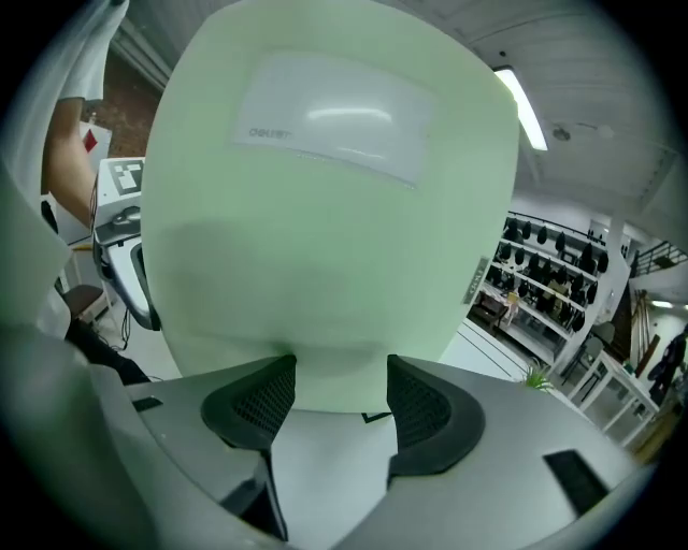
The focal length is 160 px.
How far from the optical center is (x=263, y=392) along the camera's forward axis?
7.0 cm

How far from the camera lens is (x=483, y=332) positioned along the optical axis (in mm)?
378
